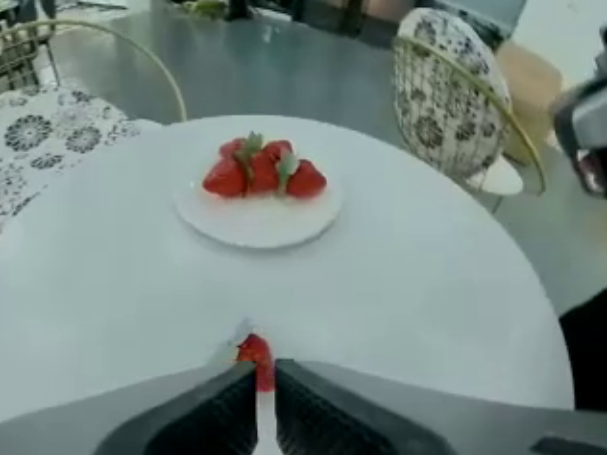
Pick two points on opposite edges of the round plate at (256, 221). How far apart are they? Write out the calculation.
True size ~ 13.3 cm
Edge pixels: (175, 204), (334, 214)
Size in the image = sqrt((334 - 175)**2 + (214 - 204)**2) = 159 px
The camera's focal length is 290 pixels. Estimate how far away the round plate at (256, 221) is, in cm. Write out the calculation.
Distance = focal length * true size / size in the image = 290 * 13.3 / 159 = 24.3 cm
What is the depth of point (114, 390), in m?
0.143
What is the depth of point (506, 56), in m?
1.614
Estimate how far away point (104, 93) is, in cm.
201.6
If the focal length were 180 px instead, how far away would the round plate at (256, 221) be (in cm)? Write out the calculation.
Distance = focal length * true size / size in the image = 180 * 13.3 / 159 = 15.1 cm
